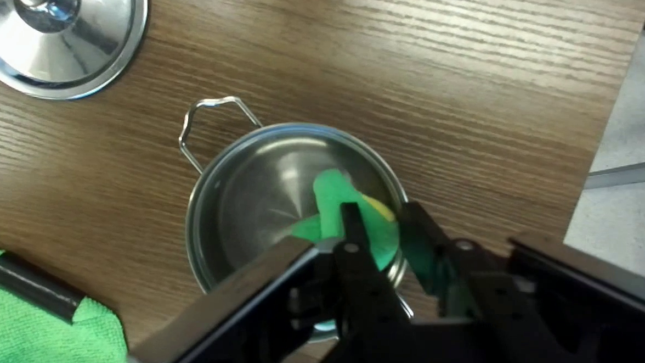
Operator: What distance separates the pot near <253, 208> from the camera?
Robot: Roughly 7.7 inches.
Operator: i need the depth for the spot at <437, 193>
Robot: Around 8.0 inches.
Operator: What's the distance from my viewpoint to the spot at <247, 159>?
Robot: Maybe 7.6 inches.
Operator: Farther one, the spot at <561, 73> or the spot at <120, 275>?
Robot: The spot at <120, 275> is further away.
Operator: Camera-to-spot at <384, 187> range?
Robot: I'd say 7.3 inches.
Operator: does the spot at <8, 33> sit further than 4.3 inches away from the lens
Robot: yes
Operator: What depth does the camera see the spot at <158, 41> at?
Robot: Estimated at 7.9 inches.
